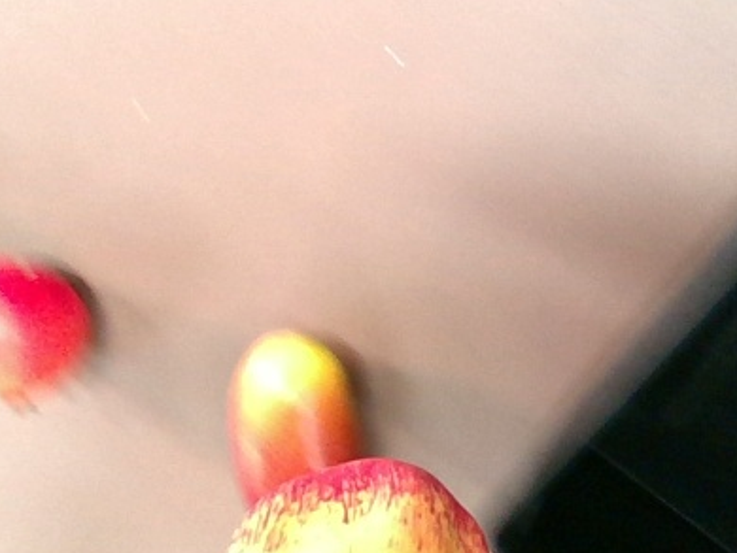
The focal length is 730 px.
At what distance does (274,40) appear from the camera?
35.1 cm

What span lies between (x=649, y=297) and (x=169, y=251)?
0.252m

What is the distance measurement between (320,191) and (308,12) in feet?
0.265

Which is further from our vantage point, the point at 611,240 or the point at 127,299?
the point at 127,299

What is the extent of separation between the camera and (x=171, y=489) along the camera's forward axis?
1.524 ft

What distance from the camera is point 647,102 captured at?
0.294 m

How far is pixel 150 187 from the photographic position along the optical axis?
404mm

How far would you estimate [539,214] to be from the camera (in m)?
0.323

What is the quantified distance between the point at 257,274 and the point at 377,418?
9.9cm

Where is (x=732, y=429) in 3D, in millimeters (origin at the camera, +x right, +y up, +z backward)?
(160, -67, -311)

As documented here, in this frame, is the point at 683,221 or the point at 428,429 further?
the point at 428,429

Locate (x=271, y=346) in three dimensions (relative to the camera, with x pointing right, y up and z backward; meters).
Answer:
(-0.048, -0.035, -0.362)

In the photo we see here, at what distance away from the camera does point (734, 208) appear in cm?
29.0

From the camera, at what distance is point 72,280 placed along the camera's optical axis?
445 mm

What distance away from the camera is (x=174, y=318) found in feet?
1.386

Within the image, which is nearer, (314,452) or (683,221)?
(683,221)

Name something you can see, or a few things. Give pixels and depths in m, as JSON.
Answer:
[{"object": "round red fruit", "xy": [12, 329], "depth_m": 0.395}, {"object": "red-yellow mango-like fruit", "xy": [293, 412], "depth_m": 0.351}, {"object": "tray", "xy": [696, 529], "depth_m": 0.329}]

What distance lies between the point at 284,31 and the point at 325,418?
18.2cm
